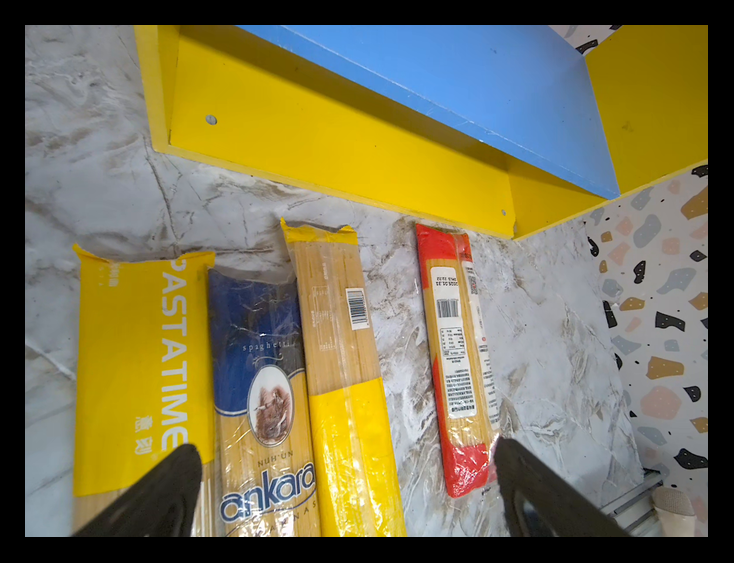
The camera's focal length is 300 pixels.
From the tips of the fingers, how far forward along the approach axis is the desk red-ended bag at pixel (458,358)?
21.0 cm.

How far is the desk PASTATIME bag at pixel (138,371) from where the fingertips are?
17.5 cm.

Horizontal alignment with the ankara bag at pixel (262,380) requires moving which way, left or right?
Left.

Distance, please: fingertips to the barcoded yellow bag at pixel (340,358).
17.3 cm.

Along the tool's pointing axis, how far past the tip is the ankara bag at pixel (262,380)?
11.6 cm.

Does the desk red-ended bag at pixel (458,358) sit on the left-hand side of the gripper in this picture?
No.

